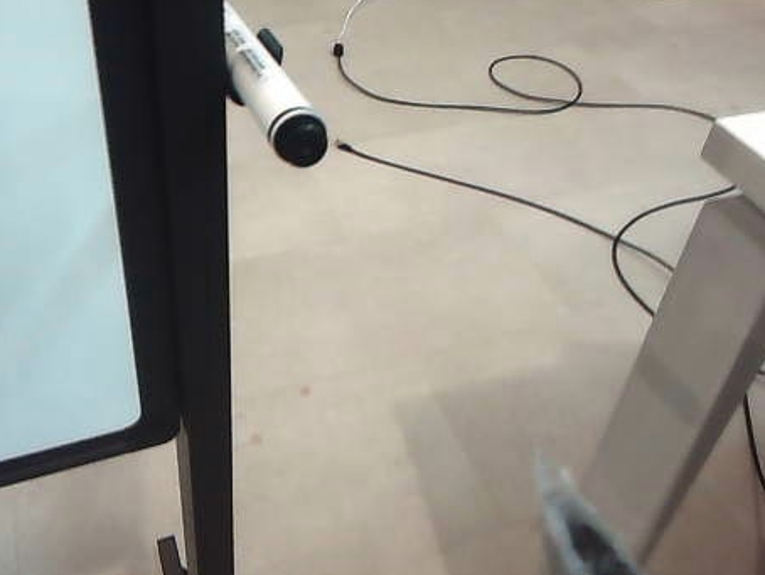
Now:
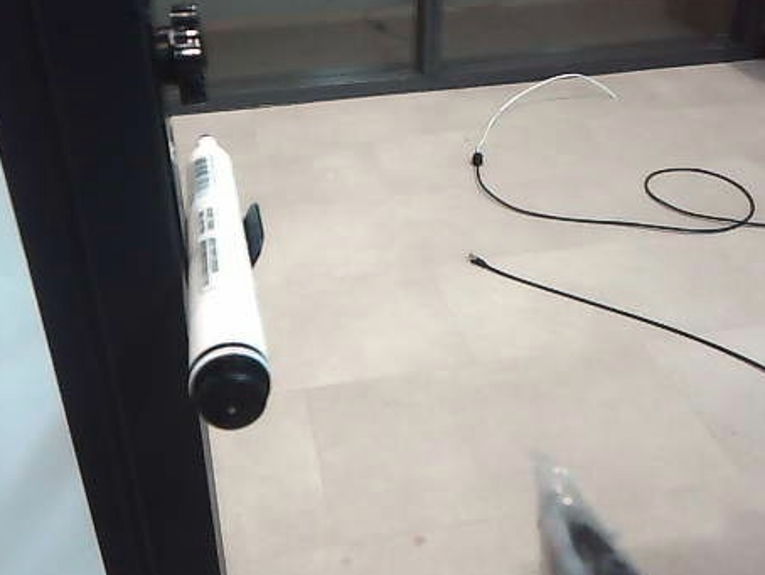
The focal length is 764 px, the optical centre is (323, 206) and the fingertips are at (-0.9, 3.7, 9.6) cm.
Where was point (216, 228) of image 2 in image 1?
[248, 42]
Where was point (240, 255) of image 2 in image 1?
[274, 60]
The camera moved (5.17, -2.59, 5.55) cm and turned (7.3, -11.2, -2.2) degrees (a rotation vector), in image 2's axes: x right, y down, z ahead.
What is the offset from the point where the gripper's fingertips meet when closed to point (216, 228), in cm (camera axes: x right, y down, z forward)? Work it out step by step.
Same point in image 1: (248, 42)
Lens distortion: small
With the camera's turn undone = (248, 42) rotated by (-7.3, 11.2, 2.2) degrees = (402, 142)
Disparity in x = 402 - 216 = 186 px
Pixels from centre = 402 - 323 = 79 px
Depth = (focal length * move right - pixels from centre * move ahead) / disparity = (764 * 5.17 - 79 * 5.55) / 186 = (3949.88 - 438.45) / 186 = 3511.43 / 186 = 18.9 cm
Right of the camera = (x - centre x) * depth / focal length = (216 - 323) * 18.9 / 764 = -2.6 cm
Down from the camera = (y - centre y) * depth / focal length = (228 - 206) * 18.9 / 764 = 0.5 cm
Offset = (right, down, depth) - fingertips = (-2.6, 0.5, 18.9) - (-0.9, 3.7, 9.6) = (-1.7, -3.2, 9.3) cm
If I closed now, would that point be between the fingertips? no
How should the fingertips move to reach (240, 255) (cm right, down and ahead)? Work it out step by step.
Same point in image 1: (274, 60)
Lens distortion: small
With the camera's turn undone = (274, 60) rotated by (-7.3, 11.2, 2.2) degrees = (427, 160)
Disparity in x = 427 - 240 = 187 px
Pixels from centre = 427 - 323 = 104 px
Depth = (focal length * move right - pixels from centre * move ahead) / disparity = (764 * 5.17 - 104 * 5.55) / 187 = (3949.88 - 577.2) / 187 = 3372.68 / 187 = 18.0 cm
Right of the camera = (x - centre x) * depth / focal length = (240 - 323) * 18.0 / 764 = -2.0 cm
Down from the camera = (y - centre y) * depth / focal length = (255 - 206) * 18.0 / 764 = 1.2 cm
Offset = (right, down, depth) - fingertips = (-2.0, 1.2, 18.0) - (-0.9, 3.7, 9.6) = (-1.1, -2.5, 8.4) cm
If I closed now, would that point be between the fingertips? no
